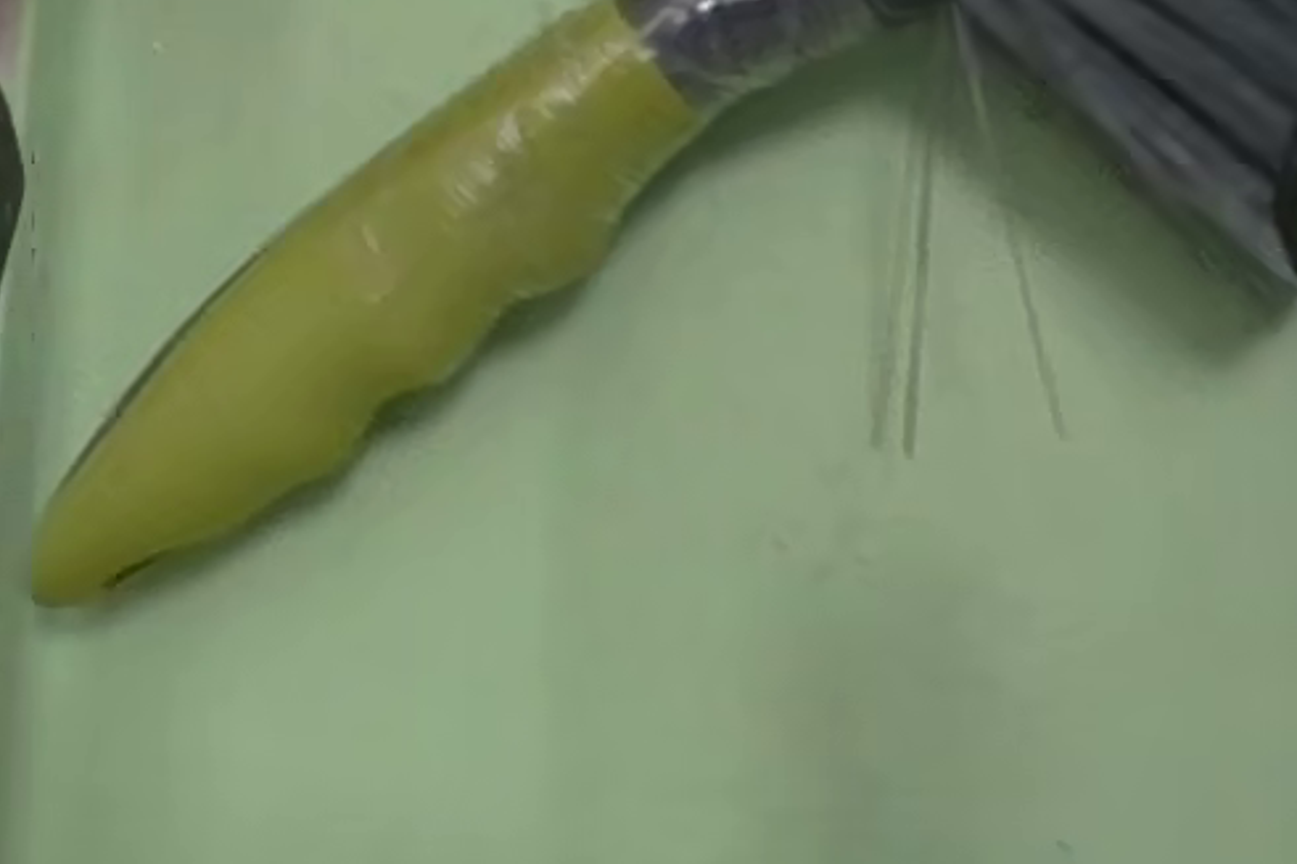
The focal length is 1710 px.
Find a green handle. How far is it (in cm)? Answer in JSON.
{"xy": [474, 215], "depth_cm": 22.5}
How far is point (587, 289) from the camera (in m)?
0.25
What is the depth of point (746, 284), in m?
0.24
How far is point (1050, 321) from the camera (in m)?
0.23
